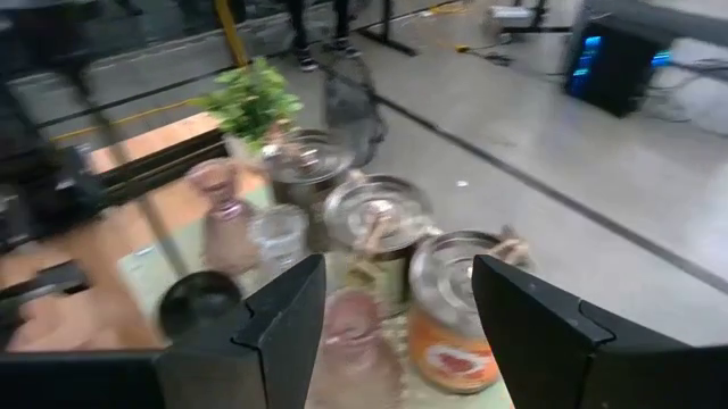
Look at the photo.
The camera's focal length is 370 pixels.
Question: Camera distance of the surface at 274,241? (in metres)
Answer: Approximately 0.24 metres.

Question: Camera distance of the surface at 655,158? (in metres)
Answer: Approximately 2.09 metres.

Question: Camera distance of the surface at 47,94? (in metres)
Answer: Approximately 2.49 metres.

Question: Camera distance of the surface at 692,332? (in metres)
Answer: Approximately 1.34 metres.

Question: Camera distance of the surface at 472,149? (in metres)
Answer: Approximately 2.13 metres.

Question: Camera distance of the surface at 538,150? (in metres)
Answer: Approximately 2.13 metres.

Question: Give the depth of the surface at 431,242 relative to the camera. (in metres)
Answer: Approximately 0.24 metres.

